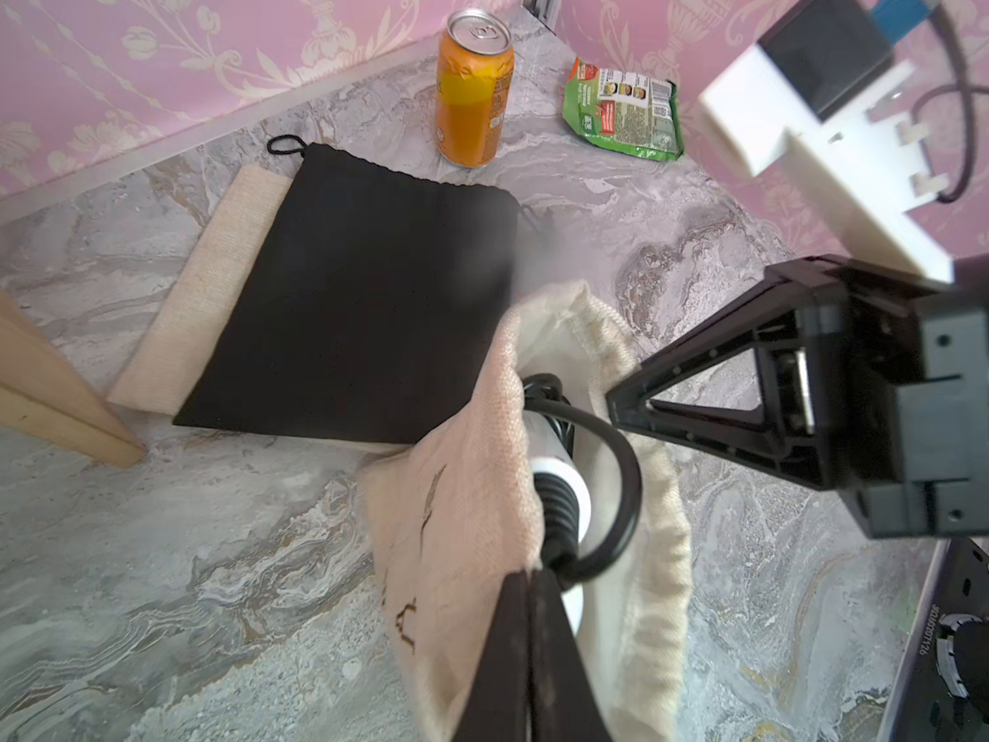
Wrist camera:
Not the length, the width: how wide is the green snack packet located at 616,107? 14.2 cm
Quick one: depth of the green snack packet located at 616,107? 52.2 cm
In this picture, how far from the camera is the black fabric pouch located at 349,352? 33.0 cm
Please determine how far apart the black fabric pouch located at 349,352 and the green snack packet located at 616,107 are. 40.6 cm
